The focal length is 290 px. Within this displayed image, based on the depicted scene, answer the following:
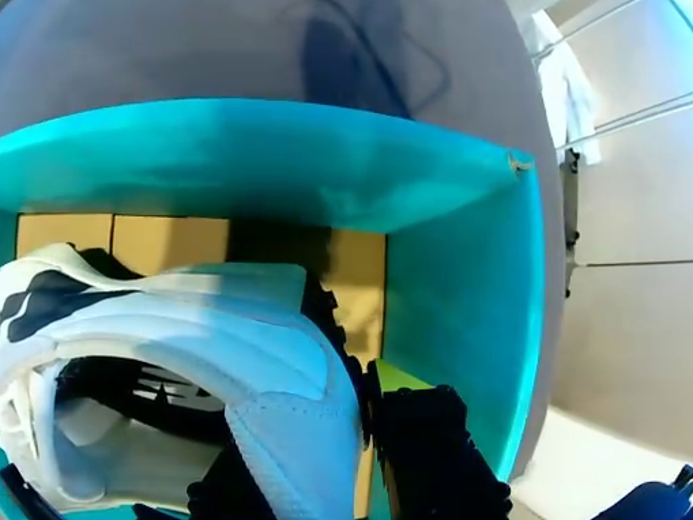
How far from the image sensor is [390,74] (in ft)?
0.737

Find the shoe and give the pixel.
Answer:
(191,353)

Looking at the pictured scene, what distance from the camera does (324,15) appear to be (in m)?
0.212

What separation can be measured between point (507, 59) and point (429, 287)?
0.344 meters

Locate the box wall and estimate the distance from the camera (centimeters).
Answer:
[462,286], 11.8 centimeters

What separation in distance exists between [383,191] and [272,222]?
0.099 metres

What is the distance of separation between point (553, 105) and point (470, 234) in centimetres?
157.5

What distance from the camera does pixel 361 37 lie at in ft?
0.720

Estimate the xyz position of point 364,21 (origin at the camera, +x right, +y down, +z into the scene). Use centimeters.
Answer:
(1.7, -24.6, 22.1)

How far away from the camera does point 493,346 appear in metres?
0.095

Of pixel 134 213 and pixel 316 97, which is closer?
pixel 134 213

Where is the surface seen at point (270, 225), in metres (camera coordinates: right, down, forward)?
(-0.053, -0.024, 0.193)

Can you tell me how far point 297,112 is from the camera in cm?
6.5

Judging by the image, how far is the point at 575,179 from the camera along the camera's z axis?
135.2 cm

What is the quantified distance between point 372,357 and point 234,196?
149 mm

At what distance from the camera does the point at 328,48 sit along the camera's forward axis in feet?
0.696

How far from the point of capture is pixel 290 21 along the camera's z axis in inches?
8.03

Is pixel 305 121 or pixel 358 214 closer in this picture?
pixel 305 121

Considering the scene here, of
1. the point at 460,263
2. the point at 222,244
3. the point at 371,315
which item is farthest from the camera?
the point at 371,315
